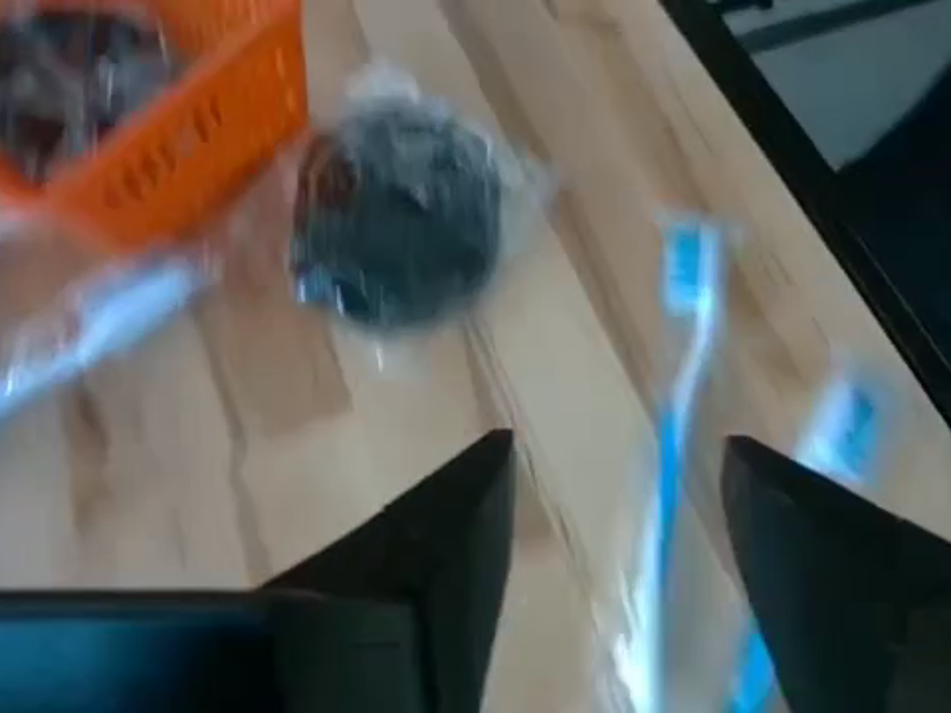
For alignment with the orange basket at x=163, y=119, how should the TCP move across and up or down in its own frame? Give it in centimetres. Left by 12.9 cm; up by 5.9 cm
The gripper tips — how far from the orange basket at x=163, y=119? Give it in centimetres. Approximately 17.7 cm
